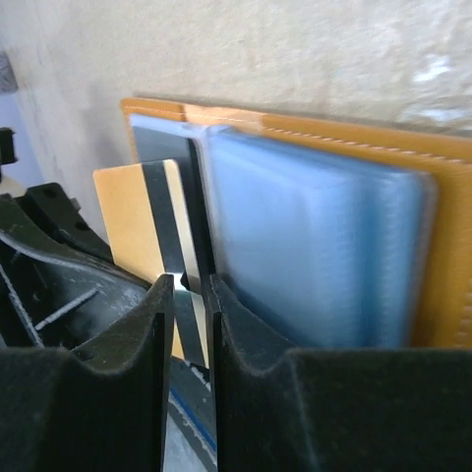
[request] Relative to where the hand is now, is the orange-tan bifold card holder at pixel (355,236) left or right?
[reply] right
